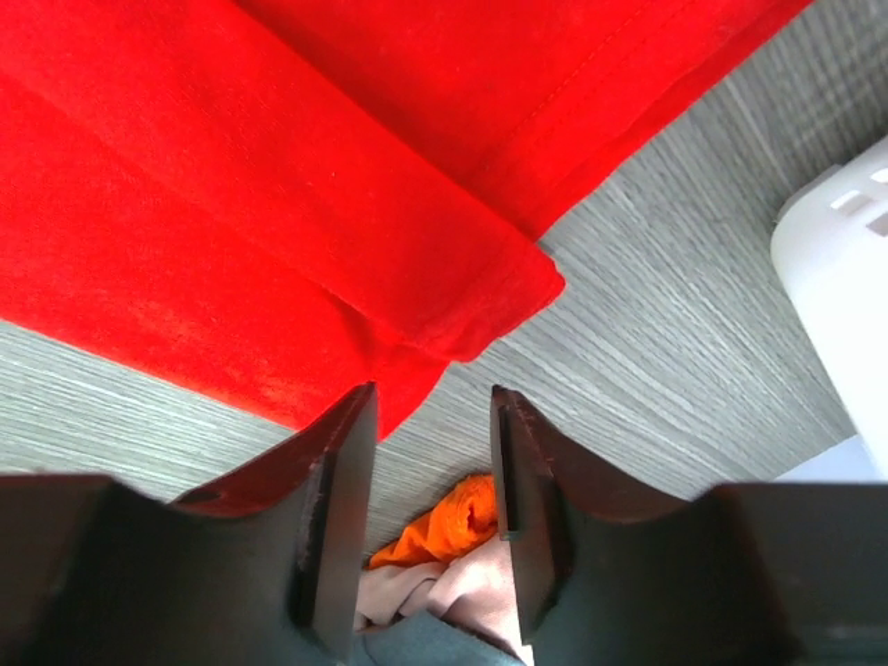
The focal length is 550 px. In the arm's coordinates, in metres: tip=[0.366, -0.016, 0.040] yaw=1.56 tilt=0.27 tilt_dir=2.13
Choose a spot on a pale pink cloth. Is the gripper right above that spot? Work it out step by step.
Pale pink cloth: at (469, 593)
Going straight down, the gripper lands at: (423, 354)
Error right in the picture ≈ 0.009 m
Error up in the picture ≈ -0.101 m
Picture right, in the arm's axes = (cos(yaw), sin(yaw)) = (cos(1.56), sin(1.56)) = (0.011, 1.000)
Picture up, in the arm's axes = (-sin(yaw), cos(yaw)) = (-1.000, 0.011)
Move = error right × picture right + error up × picture up = 0.009 × (0.011, 1.000) + (-0.101) × (-1.000, 0.011) = (0.101, 0.008) m
Target = tip + move = (0.366, -0.016) + (0.101, 0.008) = (0.467, -0.008) m
Length of the move = √(0.101² + 0.008²) = 0.101 m
Lined up (within 0.02 m)? 0.101 ≥ 0.02, so no
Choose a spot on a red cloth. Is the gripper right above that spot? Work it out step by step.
Red cloth: at (272, 204)
Going straight down, the gripper lands at: (423, 354)
Error right in the picture ≈ -0.034 m
Error up in the picture ≈ 0.051 m
Picture right, in the arm's axes = (cos(yaw), sin(yaw)) = (cos(1.56), sin(1.56)) = (0.011, 1.000)
Picture up, in the arm's axes = (-sin(yaw), cos(yaw)) = (-1.000, 0.011)
Move = error right × picture right + error up × picture up = -0.034 × (0.011, 1.000) + 0.051 × (-1.000, 0.011) = (-0.051, -0.033) m
Target = tip + move = (0.366, -0.016) + (-0.051, -0.033) = (0.315, -0.049) m
Length of the move = √((-0.051)² + (-0.033)²) = 0.061 m
Lined up (within 0.02 m)? 0.061 ≥ 0.02, so no
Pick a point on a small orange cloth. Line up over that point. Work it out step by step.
Small orange cloth: at (461, 521)
Going straight down, the gripper lands at: (423, 354)
Error right in the picture ≈ 0.011 m
Error up in the picture ≈ -0.085 m
Picture right, in the arm's axes = (cos(yaw), sin(yaw)) = (cos(1.56), sin(1.56)) = (0.011, 1.000)
Picture up, in the arm's axes = (-sin(yaw), cos(yaw)) = (-1.000, 0.011)
Move = error right × picture right + error up × picture up = 0.011 × (0.011, 1.000) + (-0.085) × (-1.000, 0.011) = (0.085, 0.010) m
Target = tip + move = (0.366, -0.016) + (0.085, 0.010) = (0.451, -0.006) m
Length of the move = √(0.085² + 0.010²) = 0.086 m
Already lined up (within 0.02 m)? 0.086 ≥ 0.02, so no
